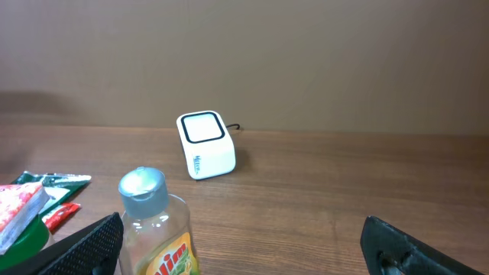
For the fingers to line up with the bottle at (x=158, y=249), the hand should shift 61 mm to the left.
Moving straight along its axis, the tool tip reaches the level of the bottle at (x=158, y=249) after 58 mm.
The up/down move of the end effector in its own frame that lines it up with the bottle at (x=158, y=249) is 79 mm down.
